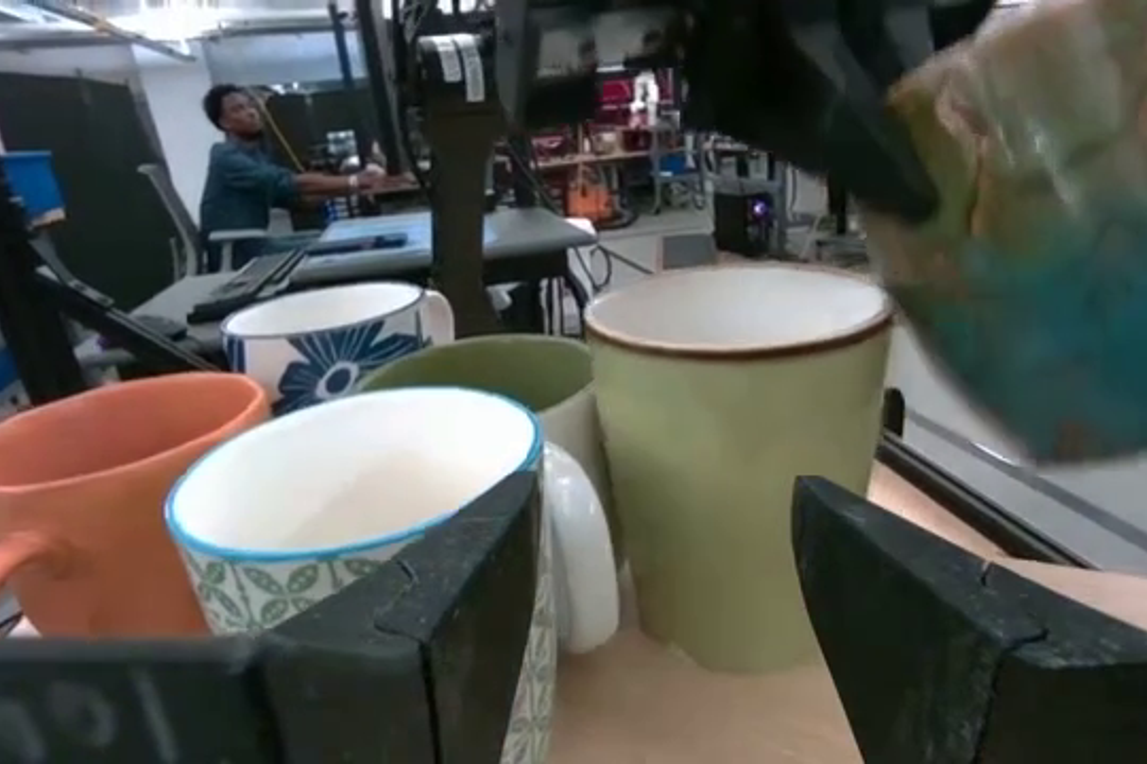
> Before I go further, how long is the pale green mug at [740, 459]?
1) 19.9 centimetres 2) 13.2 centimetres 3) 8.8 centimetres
2) 13.2 centimetres
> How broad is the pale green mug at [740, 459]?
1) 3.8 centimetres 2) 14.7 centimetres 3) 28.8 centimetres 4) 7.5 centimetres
4) 7.5 centimetres
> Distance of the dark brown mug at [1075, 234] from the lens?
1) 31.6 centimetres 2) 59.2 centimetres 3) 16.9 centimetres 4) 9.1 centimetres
3) 16.9 centimetres
